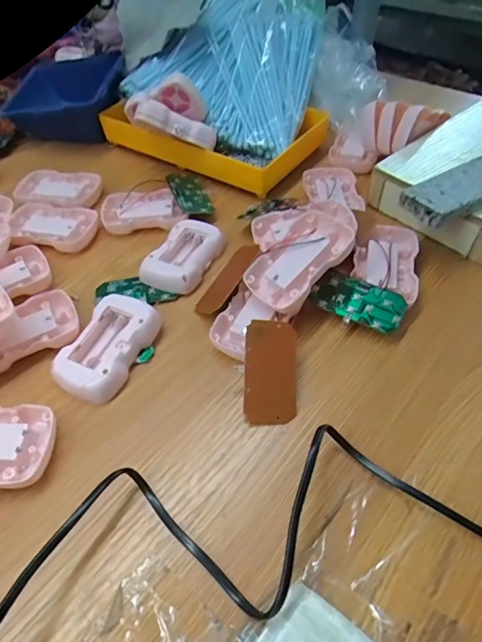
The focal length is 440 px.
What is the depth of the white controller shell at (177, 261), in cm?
40.9
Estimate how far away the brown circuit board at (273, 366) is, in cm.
32.1
